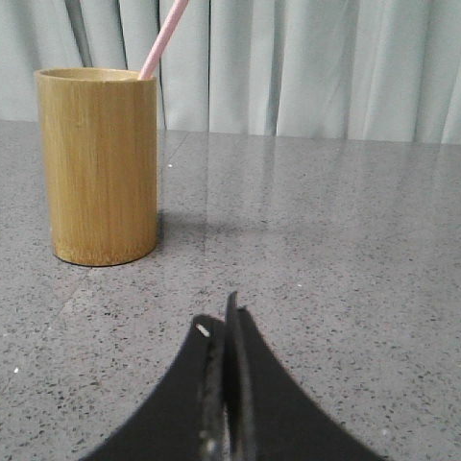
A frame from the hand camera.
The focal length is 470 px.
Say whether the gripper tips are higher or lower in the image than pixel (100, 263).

Lower

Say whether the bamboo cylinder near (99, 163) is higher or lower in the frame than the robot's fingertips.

Higher

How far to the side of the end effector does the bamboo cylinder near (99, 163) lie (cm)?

8.1 cm left

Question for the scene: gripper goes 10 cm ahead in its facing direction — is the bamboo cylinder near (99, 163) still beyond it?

Yes

